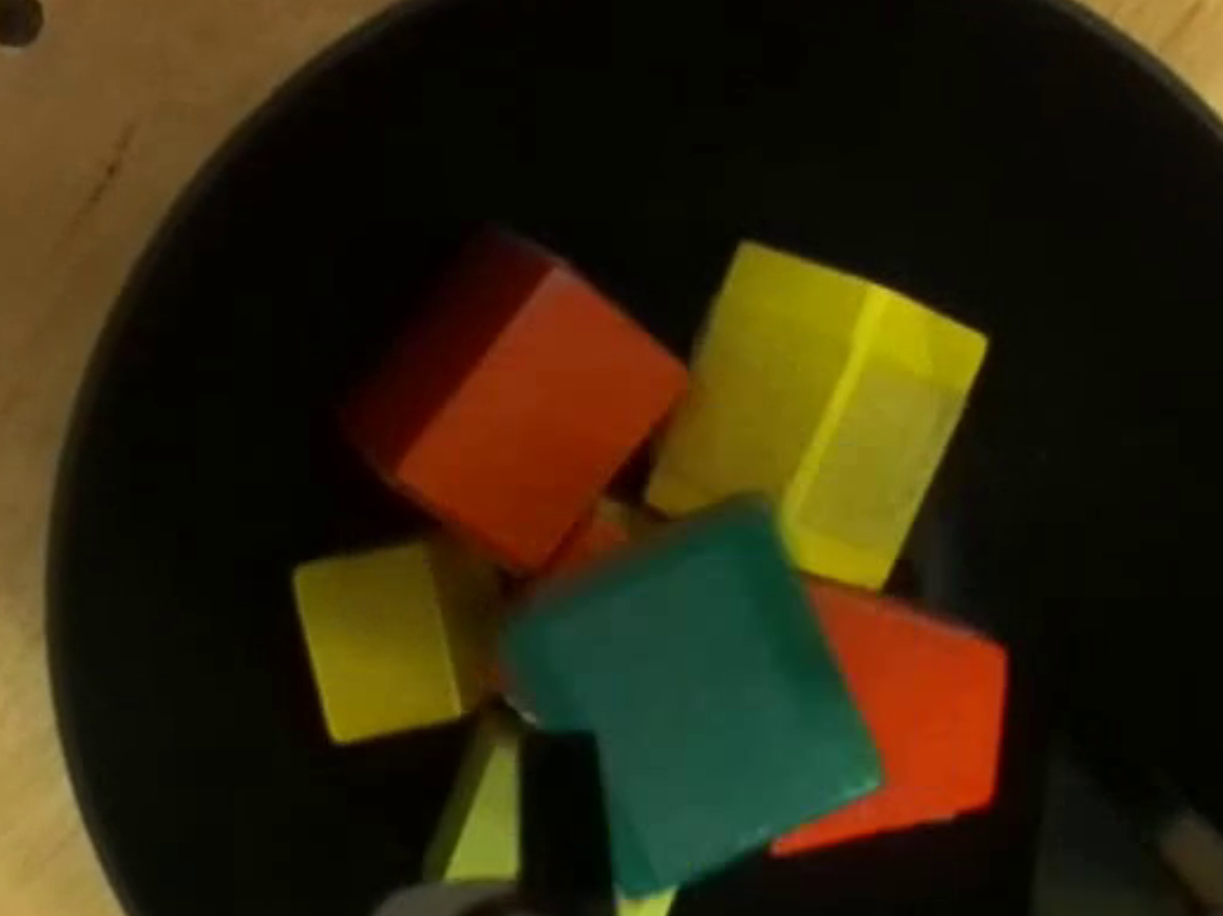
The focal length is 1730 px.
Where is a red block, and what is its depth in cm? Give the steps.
Position in the image: (933, 714)
Edge pixels: (882, 834), (912, 607)
Size in the image = √((912 - 882)² + (834 - 607)²) = 229 px
True size ≈ 3.4 cm
Distance = focal length × true size / size in the image = 1730 × 3.4 / 229 = 25.7 cm
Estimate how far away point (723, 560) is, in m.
0.222
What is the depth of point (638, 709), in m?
0.224
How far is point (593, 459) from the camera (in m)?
0.241
